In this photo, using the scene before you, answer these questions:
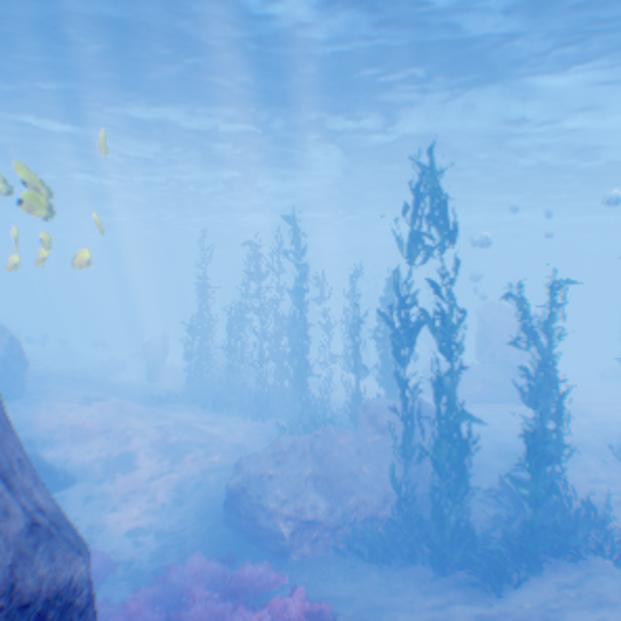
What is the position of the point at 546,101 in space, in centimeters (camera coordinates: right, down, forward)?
(960, -852, 2664)

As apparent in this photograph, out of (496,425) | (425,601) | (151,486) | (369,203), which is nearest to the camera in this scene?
(425,601)

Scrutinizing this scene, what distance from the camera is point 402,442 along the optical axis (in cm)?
1451

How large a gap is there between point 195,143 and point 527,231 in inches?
1765

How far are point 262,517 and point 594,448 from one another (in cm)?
1101

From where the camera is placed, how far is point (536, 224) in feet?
209

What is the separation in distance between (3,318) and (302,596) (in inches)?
2139

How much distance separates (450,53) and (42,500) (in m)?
20.1

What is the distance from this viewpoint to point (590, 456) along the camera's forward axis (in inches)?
769

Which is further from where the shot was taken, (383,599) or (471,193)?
(471,193)

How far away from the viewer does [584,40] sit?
20.6m

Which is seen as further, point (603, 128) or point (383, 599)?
point (603, 128)

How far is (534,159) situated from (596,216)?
24603mm

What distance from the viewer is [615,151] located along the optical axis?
114 feet

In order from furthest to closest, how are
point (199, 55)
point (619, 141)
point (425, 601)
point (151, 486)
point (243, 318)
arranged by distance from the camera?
point (619, 141)
point (243, 318)
point (199, 55)
point (151, 486)
point (425, 601)

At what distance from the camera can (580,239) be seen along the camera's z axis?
75888 mm

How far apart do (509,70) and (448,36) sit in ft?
12.8

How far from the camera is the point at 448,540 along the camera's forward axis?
13668 mm

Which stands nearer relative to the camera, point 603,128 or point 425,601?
point 425,601

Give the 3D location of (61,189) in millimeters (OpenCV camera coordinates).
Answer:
(-17469, -8643, 47180)

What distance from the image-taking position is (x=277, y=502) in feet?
52.1

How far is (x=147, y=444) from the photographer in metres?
21.5

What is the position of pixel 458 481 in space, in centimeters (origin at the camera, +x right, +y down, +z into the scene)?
(308, 350, 1387)
